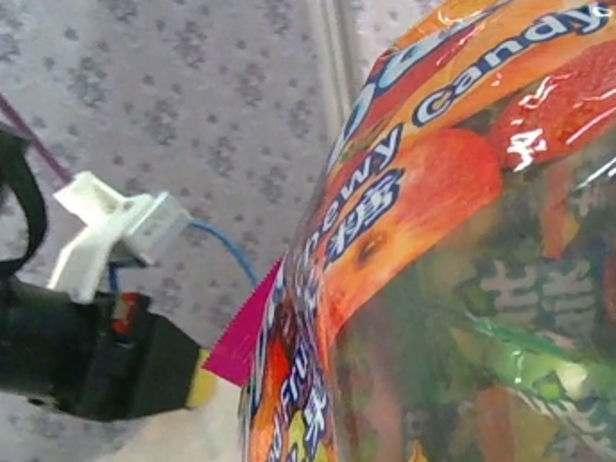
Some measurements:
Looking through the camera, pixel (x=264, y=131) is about 85.8 cm away.
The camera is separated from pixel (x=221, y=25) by 77.8 cm.
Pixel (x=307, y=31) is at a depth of 85.1 cm.
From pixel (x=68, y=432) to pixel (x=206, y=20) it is 47.9 cm.
